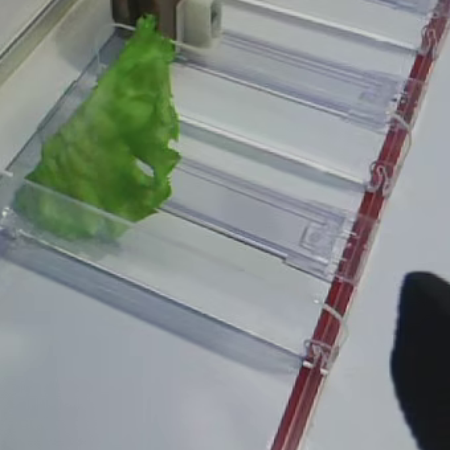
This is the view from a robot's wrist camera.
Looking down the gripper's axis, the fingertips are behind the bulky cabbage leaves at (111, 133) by 173 millimetres.
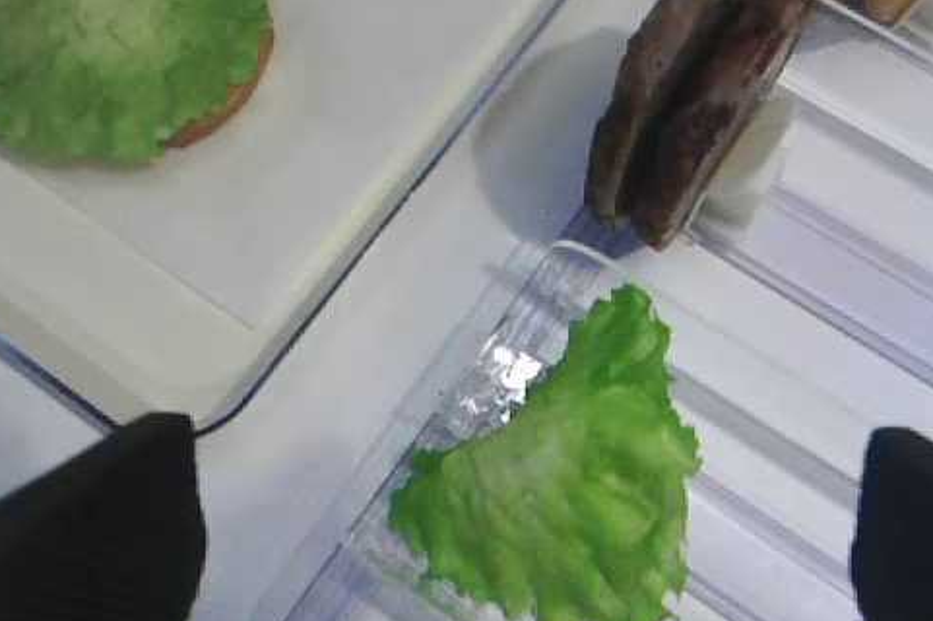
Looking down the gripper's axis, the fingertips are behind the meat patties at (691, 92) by 155 millimetres.
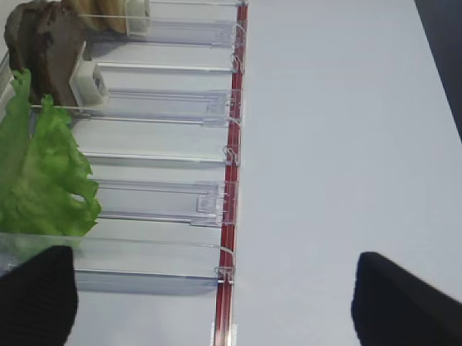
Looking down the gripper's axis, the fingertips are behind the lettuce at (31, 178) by 148 millimetres.
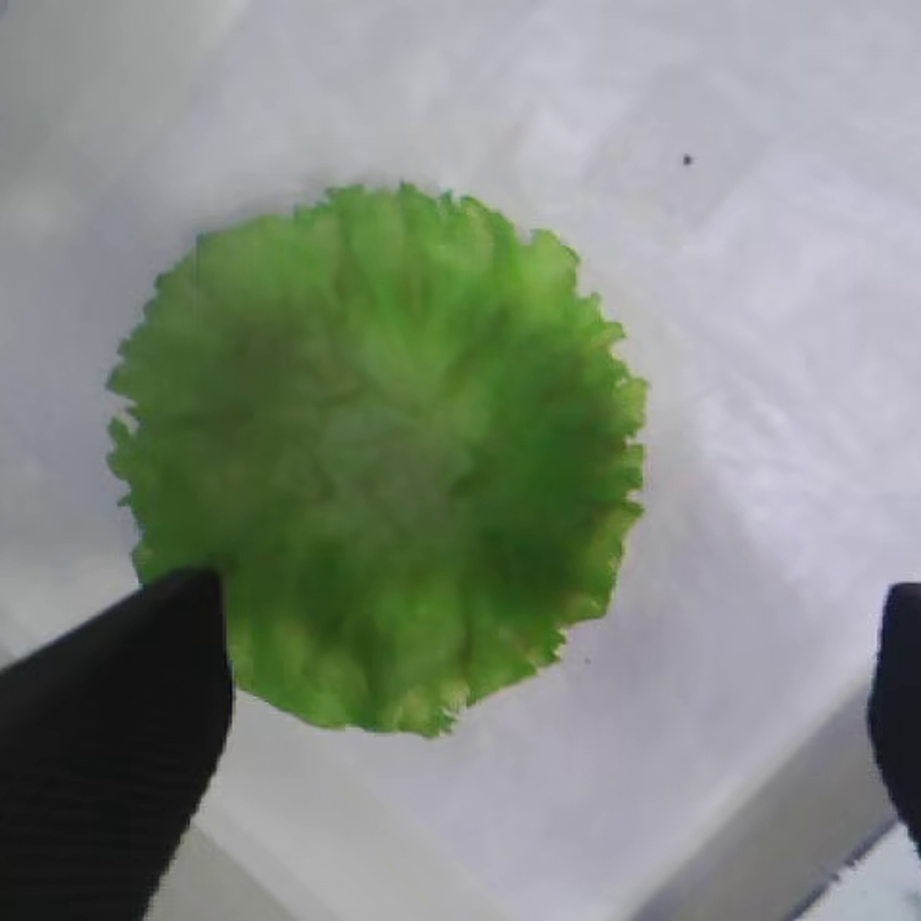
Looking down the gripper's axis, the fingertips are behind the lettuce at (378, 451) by 80 millimetres.
